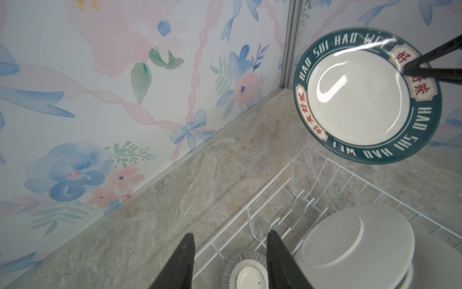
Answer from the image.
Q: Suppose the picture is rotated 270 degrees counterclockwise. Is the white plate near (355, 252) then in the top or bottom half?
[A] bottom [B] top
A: [A] bottom
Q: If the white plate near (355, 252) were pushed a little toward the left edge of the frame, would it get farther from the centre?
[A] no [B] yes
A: [A] no
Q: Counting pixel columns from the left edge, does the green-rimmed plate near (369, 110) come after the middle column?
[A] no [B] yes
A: [B] yes
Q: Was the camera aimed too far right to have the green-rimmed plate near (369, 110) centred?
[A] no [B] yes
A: [A] no
